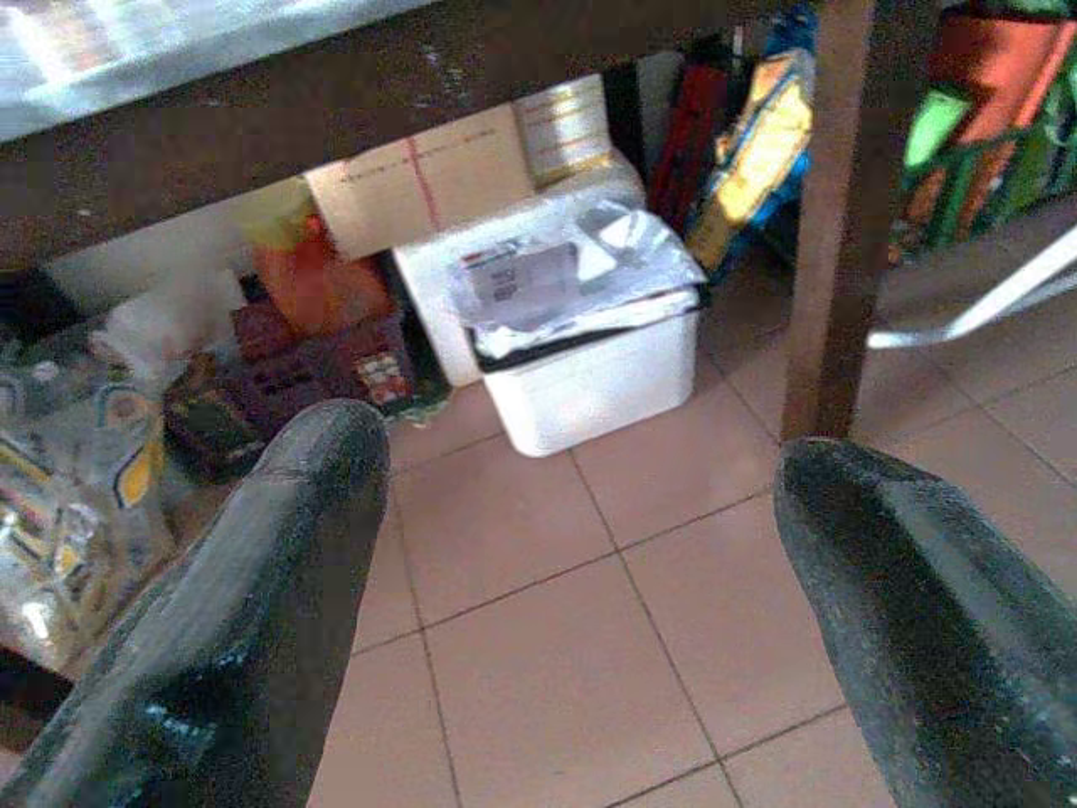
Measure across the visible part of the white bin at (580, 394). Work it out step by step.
True size ≈ 29.5 cm
Edges: (502, 418), (694, 361)
Size in pixels = √((694 − 502)² + (418 − 361)²) = 200 px
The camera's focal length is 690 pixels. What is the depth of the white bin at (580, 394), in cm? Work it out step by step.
Depth = focal length × true size / size in pixels = 690 × 29.5 / 200 = 101.8 cm
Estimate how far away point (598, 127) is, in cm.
103.3
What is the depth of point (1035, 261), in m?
0.760
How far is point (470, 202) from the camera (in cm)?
100.7
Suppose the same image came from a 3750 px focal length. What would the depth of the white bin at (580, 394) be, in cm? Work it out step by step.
Depth = focal length × true size / size in pixels = 3750 × 29.5 / 200 = 553.1 cm
